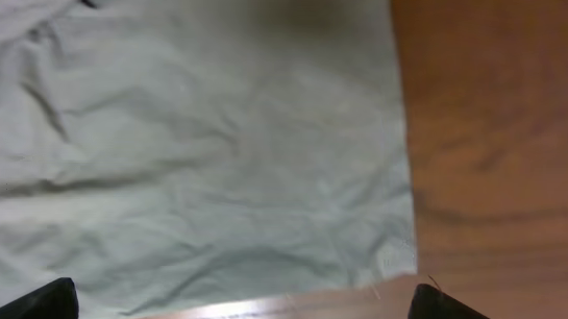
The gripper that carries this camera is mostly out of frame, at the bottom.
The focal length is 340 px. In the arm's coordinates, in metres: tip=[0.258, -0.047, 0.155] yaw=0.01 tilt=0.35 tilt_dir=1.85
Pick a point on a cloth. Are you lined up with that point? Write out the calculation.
Cloth: at (159, 151)
Spot straight below the gripper: (265, 209)
Offset right in the picture ≈ -0.084 m
Offset up in the picture ≈ 0.045 m
Picture right, in the arm's axes = (cos(yaw), sin(yaw)) = (cos(0.01), sin(0.01)) = (1.000, 0.010)
Picture up, in the arm's axes = (-sin(yaw), cos(yaw)) = (-0.010, 1.000)
Move = offset right × picture right + offset up × picture up = -0.084 × (1.000, 0.010) + 0.045 × (-0.010, 1.000) = (-0.084, 0.044) m
Goal = tip + move = (0.258, -0.047) + (-0.084, 0.044) = (0.174, -0.003) m
Distance to move = √((-0.084)² + 0.044²) = 0.095 m
Lined up (within 0.02 m)? 0.095 ≥ 0.02, so no
